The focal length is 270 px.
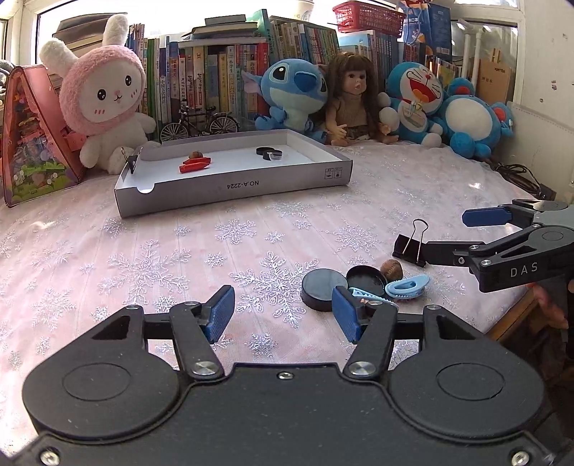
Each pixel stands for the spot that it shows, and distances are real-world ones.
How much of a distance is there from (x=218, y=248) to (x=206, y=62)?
1.631 feet

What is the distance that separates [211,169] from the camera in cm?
39.2

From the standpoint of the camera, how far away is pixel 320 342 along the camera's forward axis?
15.4 centimetres

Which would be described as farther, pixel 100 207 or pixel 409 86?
pixel 409 86

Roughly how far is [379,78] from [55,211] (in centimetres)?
83.7

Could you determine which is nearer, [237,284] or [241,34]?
[237,284]

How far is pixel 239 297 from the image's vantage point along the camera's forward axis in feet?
0.608

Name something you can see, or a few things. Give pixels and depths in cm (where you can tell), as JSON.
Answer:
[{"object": "black binder clip", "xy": [409, 247], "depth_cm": 22.3}, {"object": "pink triangular box", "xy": [29, 136]}, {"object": "walnut", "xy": [392, 269], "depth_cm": 19.6}, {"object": "model bicycle", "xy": [199, 120], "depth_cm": 55.2}, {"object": "white cardboard tray", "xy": [230, 188], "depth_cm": 29.9}, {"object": "doll", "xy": [353, 100], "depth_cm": 56.0}]

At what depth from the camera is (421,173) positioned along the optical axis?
434mm

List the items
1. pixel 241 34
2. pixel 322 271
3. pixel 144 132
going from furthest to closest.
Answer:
pixel 241 34 > pixel 144 132 > pixel 322 271

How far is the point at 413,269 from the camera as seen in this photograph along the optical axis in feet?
0.707

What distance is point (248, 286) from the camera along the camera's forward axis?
195 mm

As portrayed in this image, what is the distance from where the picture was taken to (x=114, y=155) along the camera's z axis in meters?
0.385

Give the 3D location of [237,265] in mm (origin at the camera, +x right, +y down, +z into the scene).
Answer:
(-39, 32, 215)

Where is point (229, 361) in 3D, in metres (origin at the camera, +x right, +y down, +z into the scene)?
(-0.032, 0.079, 0.139)

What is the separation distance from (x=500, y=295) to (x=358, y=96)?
1.720 ft

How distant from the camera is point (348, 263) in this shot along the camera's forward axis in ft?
0.729

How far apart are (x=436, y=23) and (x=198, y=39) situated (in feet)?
2.484
